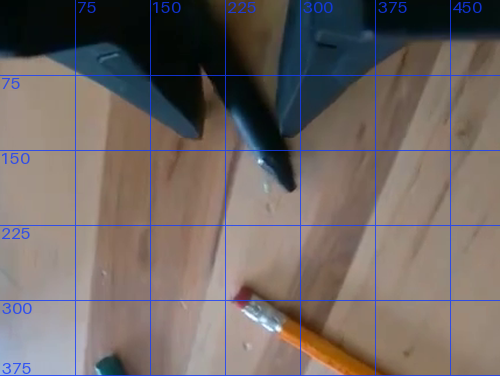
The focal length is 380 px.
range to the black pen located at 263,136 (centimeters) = 8.9
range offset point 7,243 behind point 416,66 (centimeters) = 3.9
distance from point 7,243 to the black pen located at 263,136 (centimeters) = 8.9
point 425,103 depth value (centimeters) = 8.5
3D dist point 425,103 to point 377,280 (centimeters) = 4.7
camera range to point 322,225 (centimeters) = 9.7
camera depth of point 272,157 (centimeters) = 9.0
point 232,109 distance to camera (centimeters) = 8.8
